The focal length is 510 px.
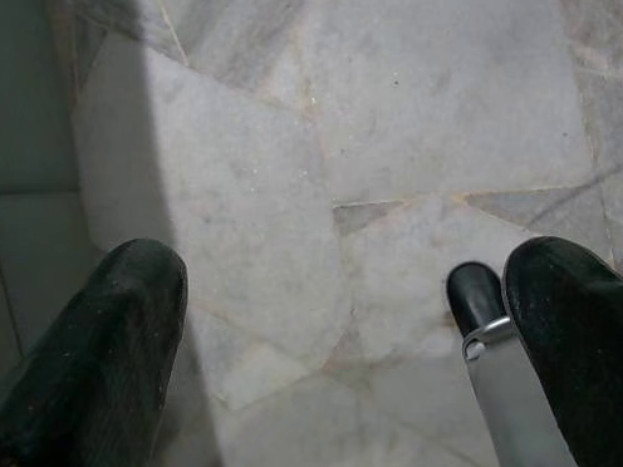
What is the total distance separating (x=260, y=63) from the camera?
0.666 metres

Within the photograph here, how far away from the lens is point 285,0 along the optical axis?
25.61 inches

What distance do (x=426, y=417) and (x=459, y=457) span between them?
2.61 inches

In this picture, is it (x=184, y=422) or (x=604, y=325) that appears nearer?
(x=604, y=325)

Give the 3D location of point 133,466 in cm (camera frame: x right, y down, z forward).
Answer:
(-2.6, 3.5, 7.6)

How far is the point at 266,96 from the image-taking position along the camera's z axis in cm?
66.8

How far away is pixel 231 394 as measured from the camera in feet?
2.368

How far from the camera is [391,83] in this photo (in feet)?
2.081

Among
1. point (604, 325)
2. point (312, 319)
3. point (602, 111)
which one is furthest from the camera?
point (312, 319)

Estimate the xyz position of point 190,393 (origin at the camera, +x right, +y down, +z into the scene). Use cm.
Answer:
(-17.5, 23.1, 73.5)

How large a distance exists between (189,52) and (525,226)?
48.9cm

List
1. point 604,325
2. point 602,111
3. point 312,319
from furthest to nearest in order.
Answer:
point 312,319
point 602,111
point 604,325

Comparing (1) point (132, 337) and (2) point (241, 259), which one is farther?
(2) point (241, 259)

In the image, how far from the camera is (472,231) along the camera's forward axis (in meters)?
0.632

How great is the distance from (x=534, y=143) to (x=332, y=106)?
0.820 feet

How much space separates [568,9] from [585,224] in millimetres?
251

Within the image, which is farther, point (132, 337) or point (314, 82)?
point (314, 82)

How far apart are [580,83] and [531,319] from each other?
0.599 meters

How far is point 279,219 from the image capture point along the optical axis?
0.681m

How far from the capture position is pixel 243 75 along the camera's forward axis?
67.2 cm

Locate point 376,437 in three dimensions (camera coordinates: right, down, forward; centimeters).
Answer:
(8.6, 27.4, 68.4)

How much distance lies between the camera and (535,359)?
92mm

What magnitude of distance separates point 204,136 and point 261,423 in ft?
1.331
